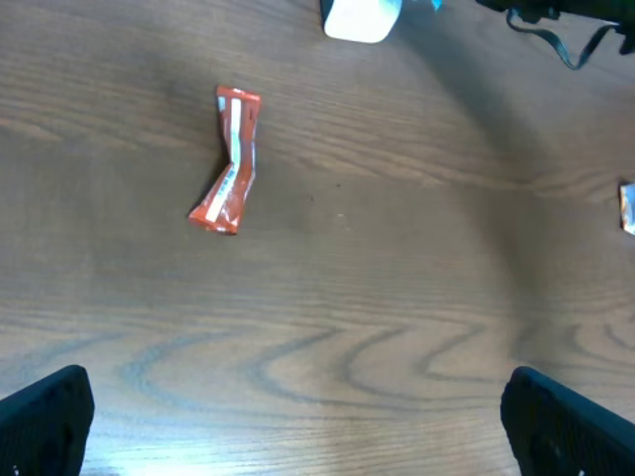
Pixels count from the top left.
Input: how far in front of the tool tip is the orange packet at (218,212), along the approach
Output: 328 millimeters
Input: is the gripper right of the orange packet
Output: yep
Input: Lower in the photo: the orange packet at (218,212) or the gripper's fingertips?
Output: the gripper's fingertips
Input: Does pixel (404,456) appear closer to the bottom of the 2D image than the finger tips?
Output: yep
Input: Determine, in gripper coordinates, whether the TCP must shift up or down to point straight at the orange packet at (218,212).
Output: down
